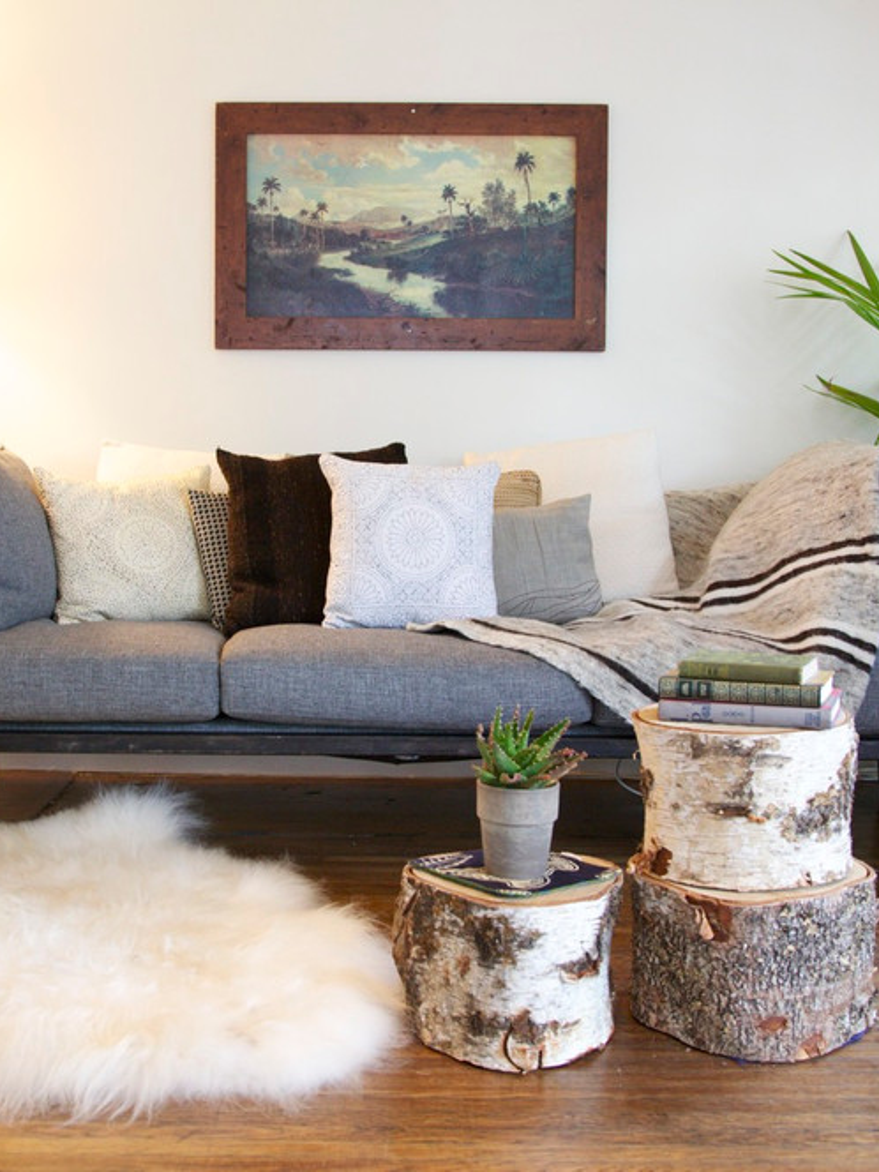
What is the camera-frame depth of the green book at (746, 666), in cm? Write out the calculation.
Edges: (676, 665), (818, 670)
Real span across the line of sight ≈ 20.8 cm
Span in the image = √((818 − 676)² + (670 − 665)²) = 142 px
Focal length ≈ 1220 px
Depth = focal length × real span / span in the image = 1220 × 20.8 / 142 = 178.7 cm
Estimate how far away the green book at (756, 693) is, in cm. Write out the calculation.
Edges: (658, 691), (831, 692)
Real span across the line of sight ≈ 25.1 cm
Span in the image = √((831 − 658)² + (692 − 691)²) = 173 px
Depth = focal length × real span / span in the image = 1220 × 25.1 / 173 = 177.0 cm
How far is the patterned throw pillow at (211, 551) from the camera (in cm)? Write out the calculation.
Edges: (206, 491), (220, 630)
Real span across the line of sight ≈ 34.4 cm
Span in the image = √((220 − 206)² + (630 − 491)²) = 140 px
Depth = focal length × real span / span in the image = 1220 × 34.4 / 140 = 299.8 cm
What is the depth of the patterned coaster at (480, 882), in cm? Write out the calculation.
Edges: (409, 867), (621, 871)
Real span across the line of sight ≈ 29.9 cm
Span in the image = √((621 − 409)² + (871 − 867)²) = 212 px
Depth = focal length × real span / span in the image = 1220 × 29.9 / 212 = 172.1 cm
